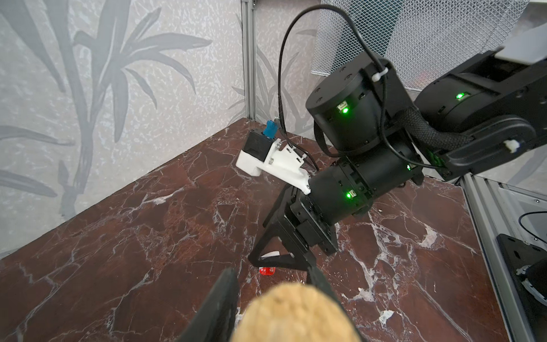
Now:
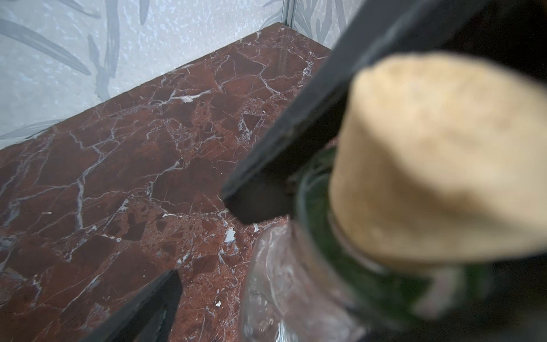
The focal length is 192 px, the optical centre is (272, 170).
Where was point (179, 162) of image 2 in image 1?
[148, 274]
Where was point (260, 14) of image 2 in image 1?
[227, 114]
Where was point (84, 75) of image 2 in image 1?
[49, 198]
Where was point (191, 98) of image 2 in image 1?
[163, 199]
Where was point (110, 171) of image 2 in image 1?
[62, 305]
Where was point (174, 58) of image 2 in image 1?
[147, 163]
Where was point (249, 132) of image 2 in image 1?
[224, 223]
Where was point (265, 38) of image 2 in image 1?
[232, 132]
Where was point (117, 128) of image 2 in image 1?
[79, 248]
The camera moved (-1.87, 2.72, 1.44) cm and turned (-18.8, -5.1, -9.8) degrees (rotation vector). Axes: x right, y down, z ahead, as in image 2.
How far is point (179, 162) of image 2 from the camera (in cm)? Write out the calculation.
Match in image 1: (148, 274)
Lens distortion: small, but non-square pixels can throw off triangulation
Estimated depth ≈ 33.5 cm
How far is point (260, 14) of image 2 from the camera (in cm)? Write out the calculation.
Match in image 1: (227, 114)
Lens distortion: small, but non-square pixels can throw off triangulation
Estimated depth ≈ 60.4 cm
